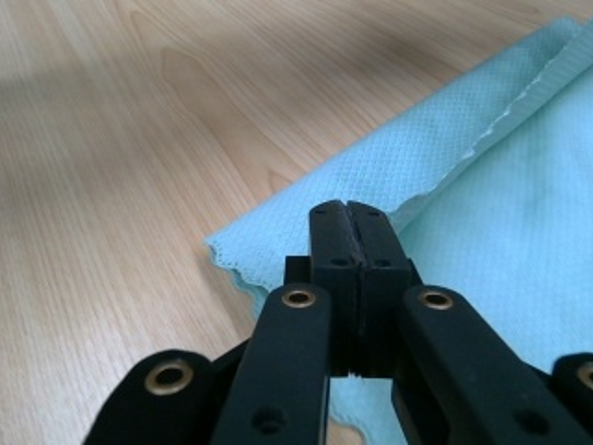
Prompt: How far away does the spot at (573, 91) sit from the point where this was shot, in metres?
Response: 0.208 meters.

Prompt: What's nearer the camera in this picture, the spot at (390, 151) or the spot at (184, 104)?
Response: The spot at (390, 151).

Prompt: Not the pixel distance, the real one: how far is the spot at (152, 188) from the spot at (184, 104), in metres?
Response: 0.059 meters.

Prompt: Give me the direct distance from the spot at (65, 67) to the spot at (390, 151). In metres, please.
Response: 0.198 meters.

Prompt: Q: distance between the spot at (403, 292) and the spot at (573, 91), in metres?
Response: 0.202 meters.

Prompt: Is the spot at (152, 188) in front of the spot at (403, 292), as seen from the camera?
Response: No.

Prompt: What's the distance to the spot at (100, 342) from the camera position, in metres?
Response: 0.137 meters.

